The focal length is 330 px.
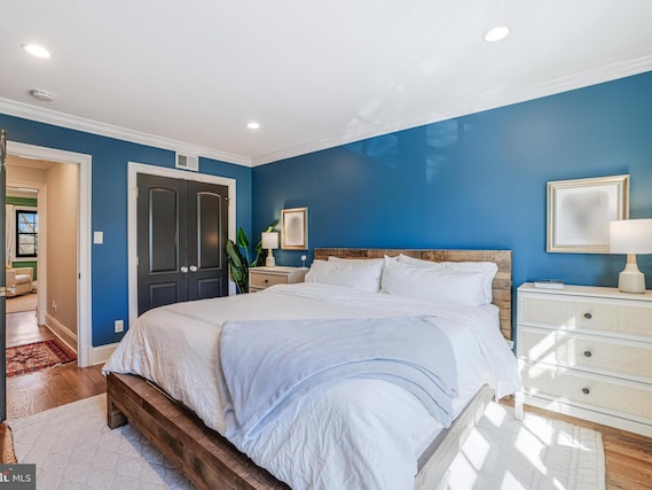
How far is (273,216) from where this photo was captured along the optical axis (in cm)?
482

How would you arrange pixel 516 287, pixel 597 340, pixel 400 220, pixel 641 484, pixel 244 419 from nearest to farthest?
pixel 244 419
pixel 641 484
pixel 597 340
pixel 516 287
pixel 400 220

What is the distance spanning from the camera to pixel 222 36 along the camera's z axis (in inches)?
80.3

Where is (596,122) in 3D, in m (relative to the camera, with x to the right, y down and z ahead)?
(2.00, -0.91, 2.48)

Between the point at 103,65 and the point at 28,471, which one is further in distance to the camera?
the point at 103,65

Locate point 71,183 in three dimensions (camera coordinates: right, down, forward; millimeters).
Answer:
(-3019, -734, 3916)

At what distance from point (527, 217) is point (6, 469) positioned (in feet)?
11.6

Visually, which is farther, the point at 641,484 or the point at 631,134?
the point at 631,134

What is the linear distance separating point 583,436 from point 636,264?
1.19 m

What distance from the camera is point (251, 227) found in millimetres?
5142

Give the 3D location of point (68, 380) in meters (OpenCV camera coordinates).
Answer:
(-2.43, 1.27, 3.11)

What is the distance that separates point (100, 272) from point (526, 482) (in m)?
4.03

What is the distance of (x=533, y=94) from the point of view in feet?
8.82

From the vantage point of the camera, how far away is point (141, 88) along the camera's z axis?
8.84 ft

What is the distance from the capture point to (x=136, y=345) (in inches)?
86.6

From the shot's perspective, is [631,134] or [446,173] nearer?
[631,134]

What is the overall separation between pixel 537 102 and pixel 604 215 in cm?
102

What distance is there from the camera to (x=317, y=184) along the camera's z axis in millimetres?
4277

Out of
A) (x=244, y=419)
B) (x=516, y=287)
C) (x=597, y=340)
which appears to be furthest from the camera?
(x=516, y=287)

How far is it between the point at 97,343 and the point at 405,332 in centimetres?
344

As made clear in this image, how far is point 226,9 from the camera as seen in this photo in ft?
5.95

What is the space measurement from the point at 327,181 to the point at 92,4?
277cm

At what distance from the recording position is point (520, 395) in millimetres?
2374
